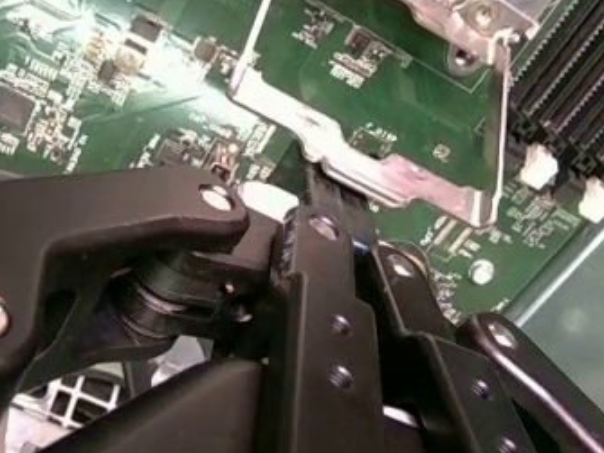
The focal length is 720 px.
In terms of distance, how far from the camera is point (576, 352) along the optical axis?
0.661ft

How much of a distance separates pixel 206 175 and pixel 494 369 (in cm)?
5.4

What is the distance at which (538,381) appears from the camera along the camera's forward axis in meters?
0.113

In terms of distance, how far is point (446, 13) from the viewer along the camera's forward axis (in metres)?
0.181

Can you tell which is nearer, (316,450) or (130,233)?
(316,450)

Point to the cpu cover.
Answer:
(386, 165)

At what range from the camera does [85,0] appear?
0.181 metres

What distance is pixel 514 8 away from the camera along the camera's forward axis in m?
0.182

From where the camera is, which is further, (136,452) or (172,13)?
(172,13)

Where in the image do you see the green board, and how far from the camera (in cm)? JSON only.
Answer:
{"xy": [18, 11], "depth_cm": 18.2}

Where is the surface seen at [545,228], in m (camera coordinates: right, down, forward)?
(0.073, 0.001, 0.219)

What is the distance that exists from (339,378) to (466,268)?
0.148 meters

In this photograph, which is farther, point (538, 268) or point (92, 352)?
point (538, 268)

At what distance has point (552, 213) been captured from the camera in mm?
217

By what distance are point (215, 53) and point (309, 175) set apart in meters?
0.060

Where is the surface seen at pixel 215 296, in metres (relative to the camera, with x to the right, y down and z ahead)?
(-0.014, 0.011, 0.114)

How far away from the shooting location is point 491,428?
0.089m

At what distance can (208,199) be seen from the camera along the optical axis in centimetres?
11.2

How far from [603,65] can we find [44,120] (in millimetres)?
152
